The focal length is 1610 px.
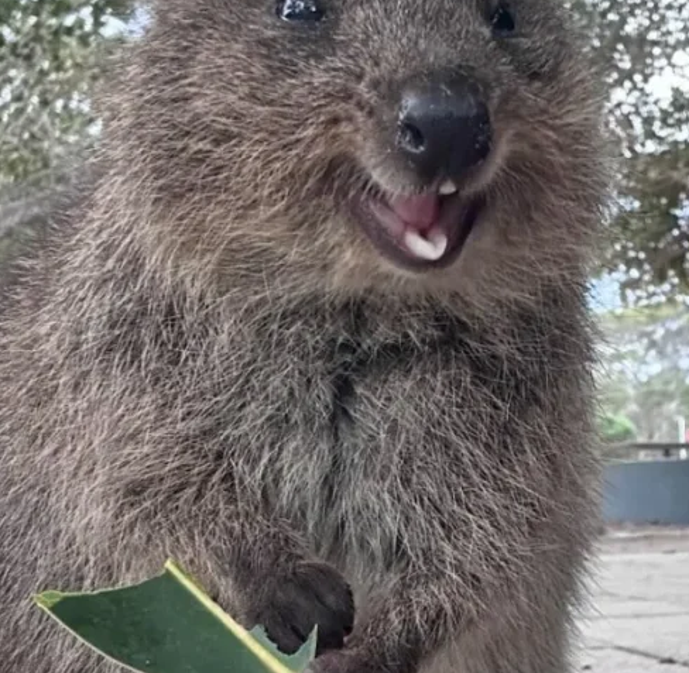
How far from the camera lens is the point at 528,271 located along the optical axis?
6.39 ft

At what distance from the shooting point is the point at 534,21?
2104 mm

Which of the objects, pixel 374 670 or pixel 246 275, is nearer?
pixel 374 670

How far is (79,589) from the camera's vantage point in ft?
6.03

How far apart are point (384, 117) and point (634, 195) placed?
1.09 metres

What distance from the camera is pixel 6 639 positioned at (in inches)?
74.5

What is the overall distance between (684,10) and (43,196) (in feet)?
37.3

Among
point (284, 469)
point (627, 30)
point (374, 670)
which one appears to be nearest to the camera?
point (374, 670)

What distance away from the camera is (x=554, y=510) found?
1898 mm

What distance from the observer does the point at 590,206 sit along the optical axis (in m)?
2.03

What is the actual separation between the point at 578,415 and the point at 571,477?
83 millimetres

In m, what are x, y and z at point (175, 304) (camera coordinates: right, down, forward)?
(-0.21, -0.04, 1.97)

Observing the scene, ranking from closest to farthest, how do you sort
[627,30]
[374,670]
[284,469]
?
1. [374,670]
2. [284,469]
3. [627,30]

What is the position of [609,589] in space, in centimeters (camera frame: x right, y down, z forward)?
(134, 128, 819)

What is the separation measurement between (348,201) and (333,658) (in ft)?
1.80

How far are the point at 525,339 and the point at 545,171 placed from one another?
0.20 metres

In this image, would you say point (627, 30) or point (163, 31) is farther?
point (627, 30)

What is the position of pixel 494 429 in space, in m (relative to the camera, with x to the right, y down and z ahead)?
(0.18, 0.11, 1.90)

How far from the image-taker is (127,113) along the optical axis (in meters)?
2.10

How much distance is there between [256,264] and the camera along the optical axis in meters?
1.92

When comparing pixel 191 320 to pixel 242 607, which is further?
pixel 191 320

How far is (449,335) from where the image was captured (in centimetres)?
192

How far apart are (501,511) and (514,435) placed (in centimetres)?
11
